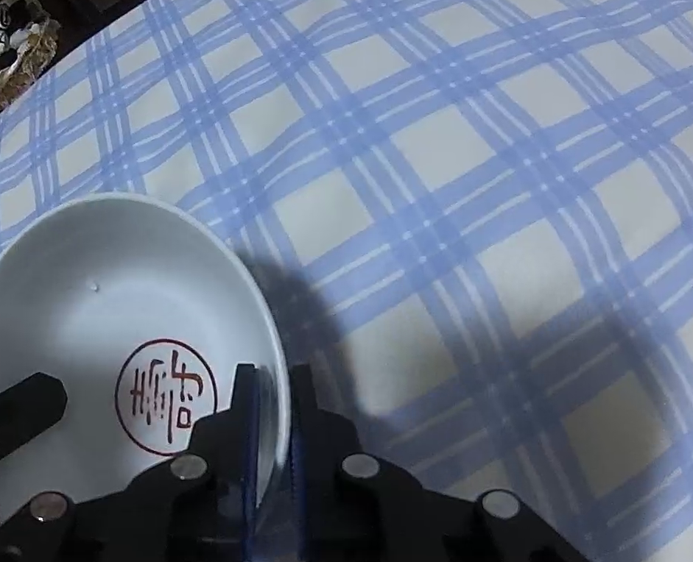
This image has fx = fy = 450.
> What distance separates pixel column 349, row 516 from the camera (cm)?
7.3
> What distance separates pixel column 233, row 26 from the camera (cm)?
21.7
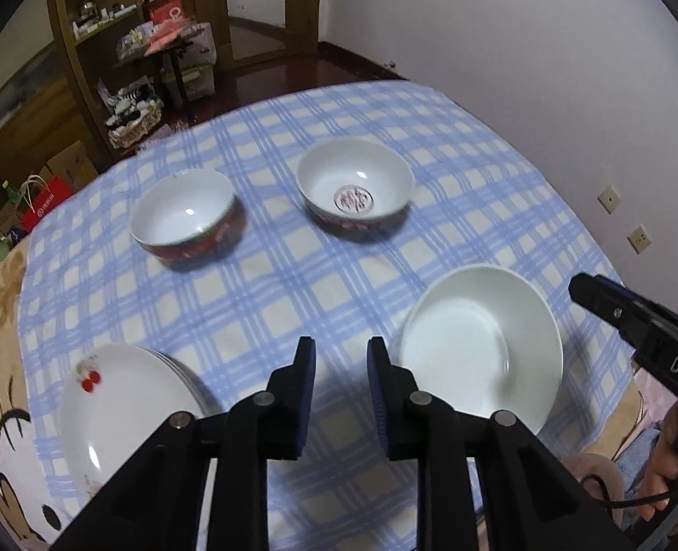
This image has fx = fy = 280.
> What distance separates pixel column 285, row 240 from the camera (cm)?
26.7
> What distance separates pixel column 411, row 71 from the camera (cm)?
117.2
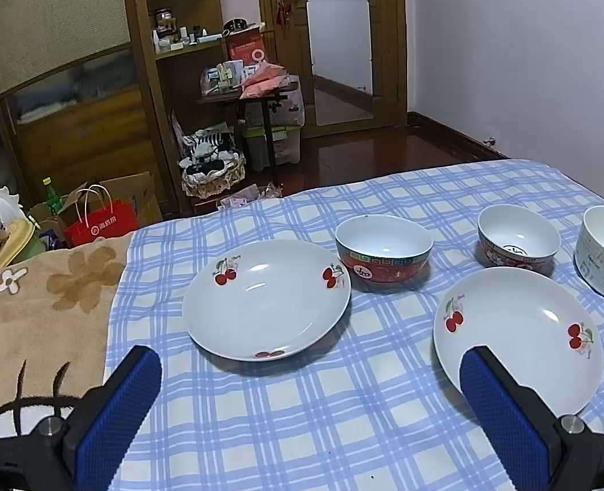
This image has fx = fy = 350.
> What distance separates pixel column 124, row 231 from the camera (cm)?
101.9
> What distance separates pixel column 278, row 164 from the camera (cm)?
181.4
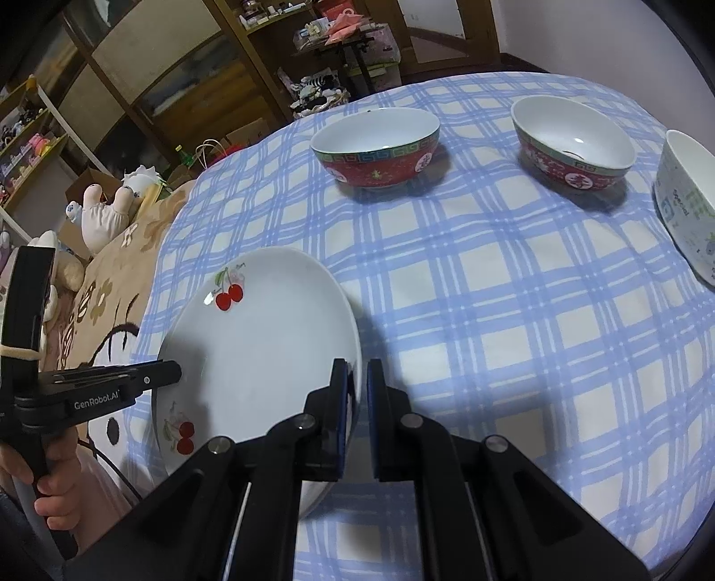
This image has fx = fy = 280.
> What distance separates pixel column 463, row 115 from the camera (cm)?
24.7
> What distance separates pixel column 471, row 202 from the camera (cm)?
18.7
